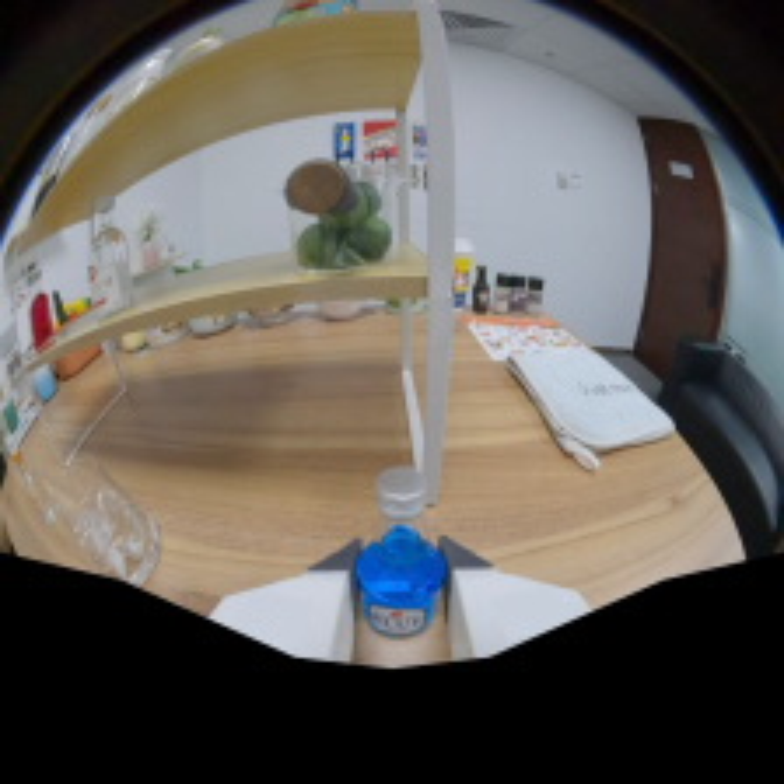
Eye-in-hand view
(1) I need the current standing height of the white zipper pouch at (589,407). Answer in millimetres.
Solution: Approximately 21mm
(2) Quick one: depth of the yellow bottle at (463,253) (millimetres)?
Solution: Approximately 511mm
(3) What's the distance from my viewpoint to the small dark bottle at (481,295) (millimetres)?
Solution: Approximately 571mm
